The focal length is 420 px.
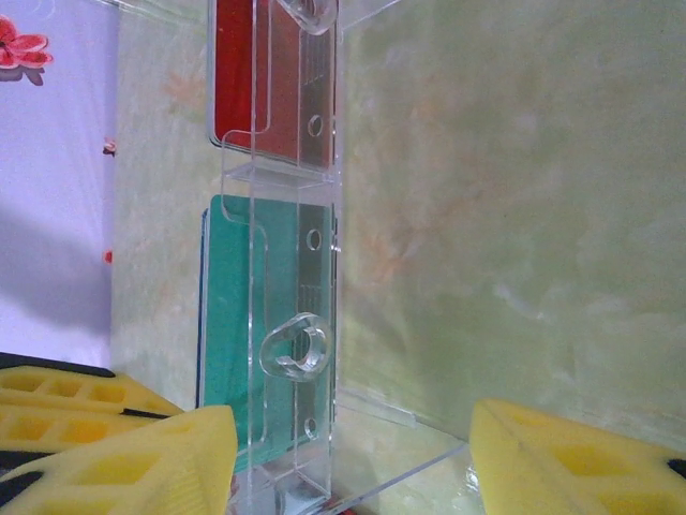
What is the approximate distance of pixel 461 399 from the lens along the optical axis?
17.2 cm

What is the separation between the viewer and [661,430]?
12.1 centimetres

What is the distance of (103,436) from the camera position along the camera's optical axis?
111 mm

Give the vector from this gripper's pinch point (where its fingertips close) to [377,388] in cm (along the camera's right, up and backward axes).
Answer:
(1.4, -2.9, -11.6)

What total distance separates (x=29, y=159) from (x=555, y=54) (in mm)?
703

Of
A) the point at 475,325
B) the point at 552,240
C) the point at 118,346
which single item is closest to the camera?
the point at 552,240

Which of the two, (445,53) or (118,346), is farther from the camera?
(118,346)

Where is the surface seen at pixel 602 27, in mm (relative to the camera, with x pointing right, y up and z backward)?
(82, 74, -132)

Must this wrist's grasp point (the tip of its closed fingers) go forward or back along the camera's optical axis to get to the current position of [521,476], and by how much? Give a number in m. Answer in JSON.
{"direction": "back", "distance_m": 0.025}

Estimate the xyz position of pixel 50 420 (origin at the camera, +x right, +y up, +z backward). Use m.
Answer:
(-0.078, -0.043, -0.109)

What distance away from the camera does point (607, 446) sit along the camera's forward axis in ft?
0.226

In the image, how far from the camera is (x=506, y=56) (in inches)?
6.20

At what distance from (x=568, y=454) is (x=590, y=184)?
3.80 inches

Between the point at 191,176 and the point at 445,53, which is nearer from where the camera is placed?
the point at 445,53

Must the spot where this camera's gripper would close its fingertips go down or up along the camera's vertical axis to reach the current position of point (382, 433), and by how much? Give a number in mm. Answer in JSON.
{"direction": "down", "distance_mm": 50}

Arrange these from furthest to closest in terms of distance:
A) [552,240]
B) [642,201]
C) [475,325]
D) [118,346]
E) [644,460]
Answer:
[118,346], [475,325], [552,240], [642,201], [644,460]

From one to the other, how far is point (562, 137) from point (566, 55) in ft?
0.092

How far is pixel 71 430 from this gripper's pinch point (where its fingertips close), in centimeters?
7.6

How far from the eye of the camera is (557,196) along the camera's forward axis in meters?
0.143

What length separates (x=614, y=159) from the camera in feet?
0.426

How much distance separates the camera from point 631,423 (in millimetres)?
126

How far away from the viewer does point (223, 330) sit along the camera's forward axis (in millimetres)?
128

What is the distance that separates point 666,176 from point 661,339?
4.8 cm

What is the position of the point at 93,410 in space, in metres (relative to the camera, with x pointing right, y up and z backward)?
(-0.072, -0.044, -0.119)

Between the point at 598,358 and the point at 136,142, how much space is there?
1.885 feet

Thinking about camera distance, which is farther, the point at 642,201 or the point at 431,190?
the point at 431,190

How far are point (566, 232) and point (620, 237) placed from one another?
0.64 inches
